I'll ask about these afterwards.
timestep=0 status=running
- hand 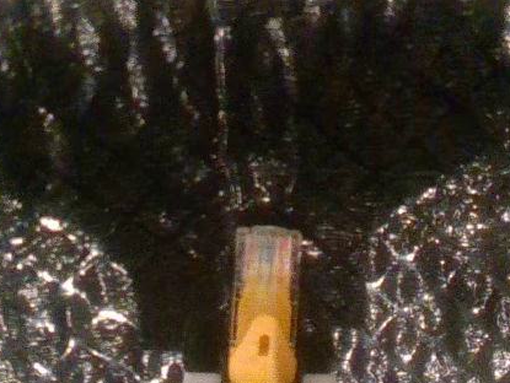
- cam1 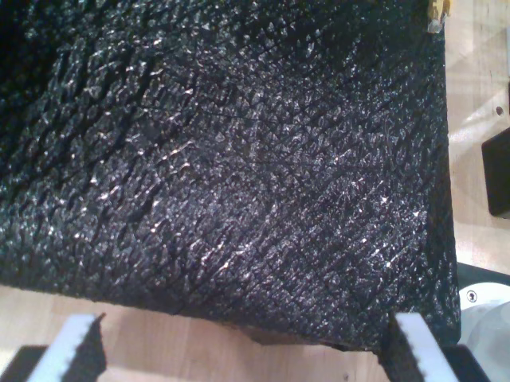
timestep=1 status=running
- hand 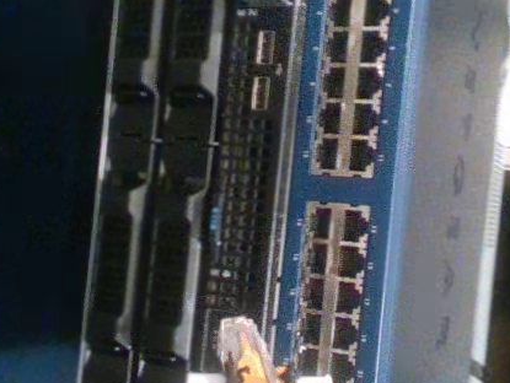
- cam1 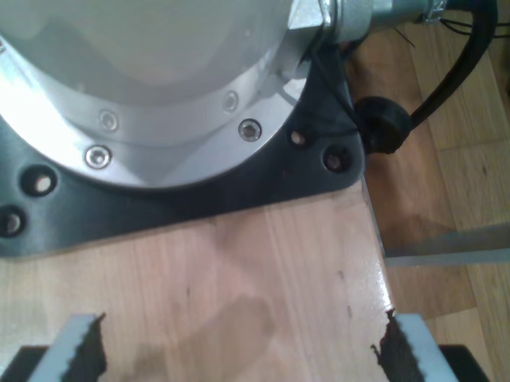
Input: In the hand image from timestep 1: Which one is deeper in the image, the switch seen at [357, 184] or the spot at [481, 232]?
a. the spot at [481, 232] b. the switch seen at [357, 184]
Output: a
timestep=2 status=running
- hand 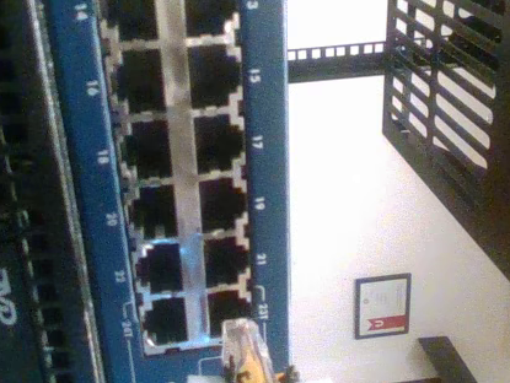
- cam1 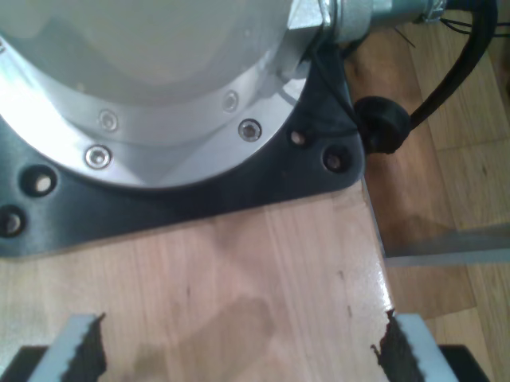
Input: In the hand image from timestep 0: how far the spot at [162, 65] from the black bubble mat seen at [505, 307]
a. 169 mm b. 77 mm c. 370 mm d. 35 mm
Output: b
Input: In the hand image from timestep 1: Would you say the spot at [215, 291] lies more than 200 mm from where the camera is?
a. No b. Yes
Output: b
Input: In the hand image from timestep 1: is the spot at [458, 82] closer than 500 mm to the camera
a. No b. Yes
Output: b
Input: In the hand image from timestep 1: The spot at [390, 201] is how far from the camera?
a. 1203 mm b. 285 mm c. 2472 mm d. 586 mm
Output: b
